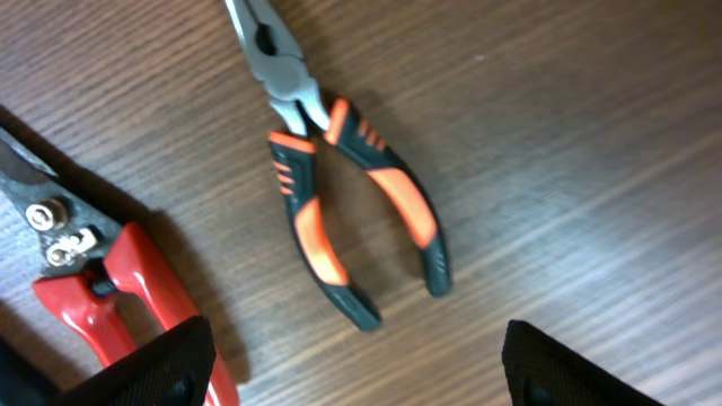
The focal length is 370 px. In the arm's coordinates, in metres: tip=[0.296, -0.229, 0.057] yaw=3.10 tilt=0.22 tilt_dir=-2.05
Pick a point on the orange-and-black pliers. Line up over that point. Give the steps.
Orange-and-black pliers: pixel (274, 55)
Spot straight below the gripper: (343, 245)
Gap right in the image ≈ -0.025 m
Gap up in the image ≈ 0.076 m
Image right, in the arm's axes = (cos(yaw), sin(yaw)) = (cos(3.10), sin(3.10)) = (-0.999, 0.042)
Image up, in the arm's axes = (-sin(yaw), cos(yaw)) = (-0.042, -0.999)
Move = gap right × image right + gap up × image up = -0.025 × (-0.999, 0.042) + 0.076 × (-0.042, -0.999) = (0.022, -0.077) m
Goal = tip + move = (0.296, -0.229) + (0.022, -0.077) = (0.318, -0.306) m
Distance to move = √(0.022² + (-0.077)²) = 0.080 m
Already lined up (within 0.02 m)? 0.080 ≥ 0.02, so no
